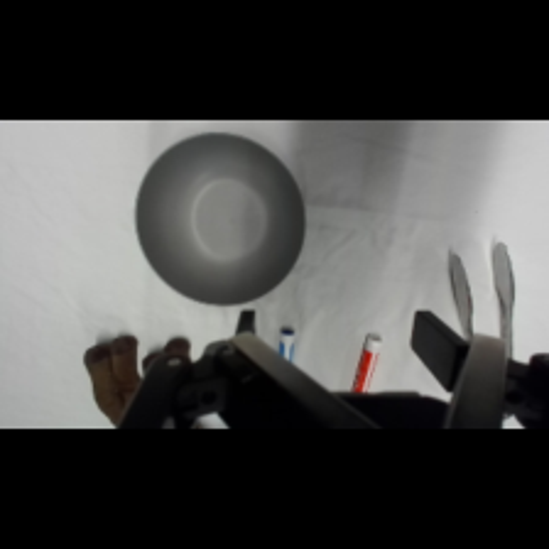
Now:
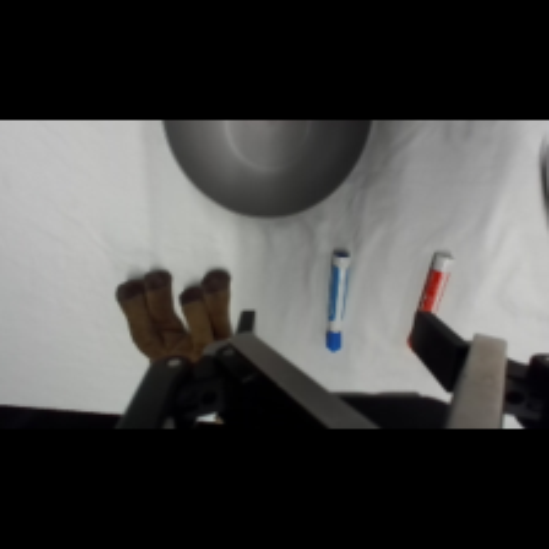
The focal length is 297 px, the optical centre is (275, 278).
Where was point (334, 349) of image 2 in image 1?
hidden
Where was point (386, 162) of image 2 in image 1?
[324, 259]
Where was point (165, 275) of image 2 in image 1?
[131, 341]
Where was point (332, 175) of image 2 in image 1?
[276, 271]
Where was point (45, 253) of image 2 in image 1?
[23, 315]
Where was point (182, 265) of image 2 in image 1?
[148, 332]
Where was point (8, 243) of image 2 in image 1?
out of view
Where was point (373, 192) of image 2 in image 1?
[315, 282]
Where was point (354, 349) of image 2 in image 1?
hidden
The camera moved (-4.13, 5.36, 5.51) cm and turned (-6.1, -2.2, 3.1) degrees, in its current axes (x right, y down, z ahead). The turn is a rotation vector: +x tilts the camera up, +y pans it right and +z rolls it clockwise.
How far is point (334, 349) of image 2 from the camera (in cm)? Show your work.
In image 1: hidden, so can't triangulate
Depth ≈ 37.3 cm
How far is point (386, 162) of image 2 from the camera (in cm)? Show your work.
In image 1: (324, 259)
Lens distortion: small
With the camera's turn undone = (324, 259) rotated by (6.1, 2.2, -3.1) degrees = (335, 224)
Shift in y = 224 − 162 = 62 px
Pixels from centre = 224 − 278 = -54 px
Depth = (focal length × move down − pixels from centre × move ahead) / shift = (297 × 5.36 − (-54) × 5.51) / 62 = (1591.92 − (-297.54)) / 62 = 1889.46 / 62 = 30.5 cm
